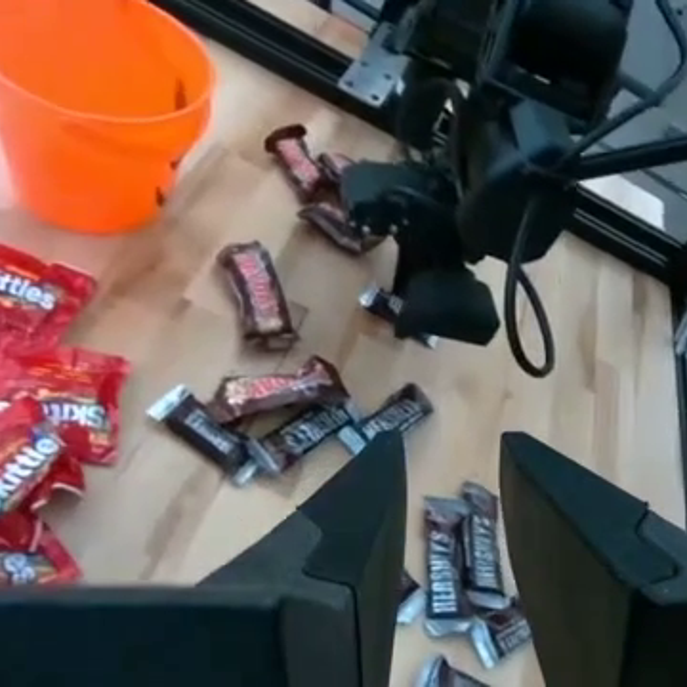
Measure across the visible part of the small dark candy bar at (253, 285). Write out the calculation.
Physical size ≈ 8.6 cm
Opposite edges: (240, 245), (276, 350)
Size in the image = √((276 − 240)² + (350 − 245)²) = 111 px
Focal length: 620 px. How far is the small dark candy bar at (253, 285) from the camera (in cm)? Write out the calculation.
Distance = focal length × physical size ÷ size in the image = 620 × 8.6 ÷ 111 = 48.0 cm
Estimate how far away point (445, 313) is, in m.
0.402
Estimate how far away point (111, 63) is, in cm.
46.4
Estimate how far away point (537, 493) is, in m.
0.084
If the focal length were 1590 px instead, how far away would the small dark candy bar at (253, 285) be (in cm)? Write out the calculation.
Distance = focal length × physical size ÷ size in the image = 1590 × 8.6 ÷ 111 = 123.2 cm
